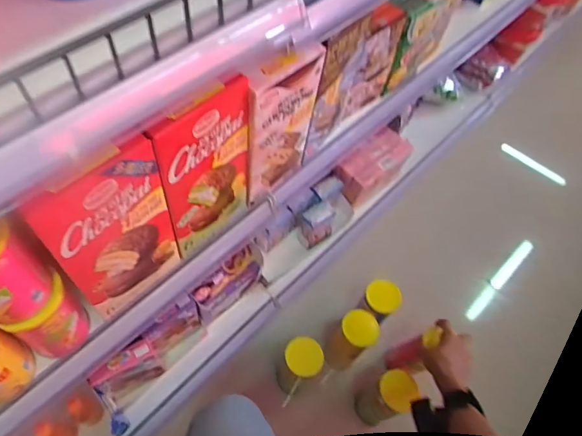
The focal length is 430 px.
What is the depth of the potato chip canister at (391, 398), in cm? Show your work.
Edge pixels: (354, 410), (417, 384)
Actual span ≈ 13.5 cm
Span in the image = √((417 - 354)² + (410 - 384)²) = 68 px
Distance = focal length · actual span / span in the image = 430 · 13.5 / 68 = 85.4 cm
